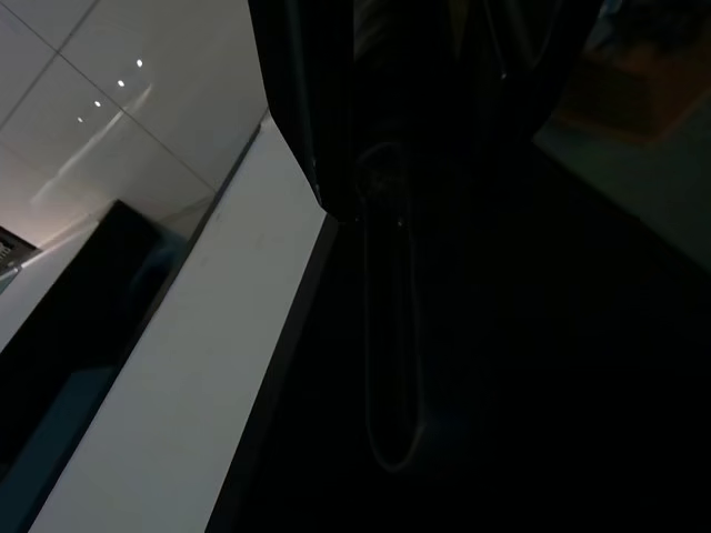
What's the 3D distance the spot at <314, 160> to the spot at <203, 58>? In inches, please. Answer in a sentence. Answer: The segment joining the spot at <314, 160> and the spot at <203, 58> has a length of 35.7 inches.
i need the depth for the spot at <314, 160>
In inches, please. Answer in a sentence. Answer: The depth of the spot at <314, 160> is 2.7 inches.
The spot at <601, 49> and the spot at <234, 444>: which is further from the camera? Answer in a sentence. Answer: Of the spot at <601, 49> and the spot at <234, 444>, the more remote from the camera is the spot at <601, 49>.
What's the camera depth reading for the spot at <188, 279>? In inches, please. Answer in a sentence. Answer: The camera is separated from the spot at <188, 279> by 27.7 inches.
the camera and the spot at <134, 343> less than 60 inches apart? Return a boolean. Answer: true
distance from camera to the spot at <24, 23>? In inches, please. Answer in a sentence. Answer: The spot at <24, 23> sits 34.0 inches from the camera.
